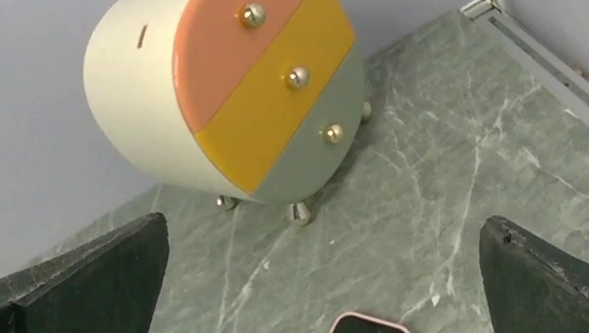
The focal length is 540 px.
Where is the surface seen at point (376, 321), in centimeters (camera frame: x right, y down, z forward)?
(6.8, 12.7, 43.8)

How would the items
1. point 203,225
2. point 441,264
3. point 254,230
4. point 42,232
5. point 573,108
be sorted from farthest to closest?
point 42,232
point 203,225
point 254,230
point 573,108
point 441,264

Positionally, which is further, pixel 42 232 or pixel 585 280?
pixel 42 232

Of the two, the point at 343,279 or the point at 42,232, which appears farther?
the point at 42,232

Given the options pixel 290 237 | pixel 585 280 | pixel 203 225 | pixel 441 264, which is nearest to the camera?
pixel 585 280

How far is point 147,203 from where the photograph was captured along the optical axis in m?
0.77

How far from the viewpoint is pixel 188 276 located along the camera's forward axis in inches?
24.41

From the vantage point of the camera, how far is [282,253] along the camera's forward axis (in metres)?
0.56

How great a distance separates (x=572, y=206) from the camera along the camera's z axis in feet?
1.40

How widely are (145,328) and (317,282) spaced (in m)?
0.39

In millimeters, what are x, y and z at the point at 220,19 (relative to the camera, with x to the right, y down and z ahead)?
(-62, -125, 461)

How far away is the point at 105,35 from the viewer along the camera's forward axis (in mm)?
538

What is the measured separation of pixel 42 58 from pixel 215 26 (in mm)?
314

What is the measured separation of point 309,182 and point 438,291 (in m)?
0.17

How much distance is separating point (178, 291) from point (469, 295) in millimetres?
329

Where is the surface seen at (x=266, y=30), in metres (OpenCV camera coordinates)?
(-0.025, -0.124, 0.493)

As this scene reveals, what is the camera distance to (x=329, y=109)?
21.96 inches

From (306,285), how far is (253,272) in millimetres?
74

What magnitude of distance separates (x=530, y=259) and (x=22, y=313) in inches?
3.59

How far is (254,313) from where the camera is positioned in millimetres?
532

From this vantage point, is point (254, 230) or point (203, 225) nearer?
point (254, 230)

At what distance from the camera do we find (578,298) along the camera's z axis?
8.2 centimetres

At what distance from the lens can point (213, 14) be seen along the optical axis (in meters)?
0.46
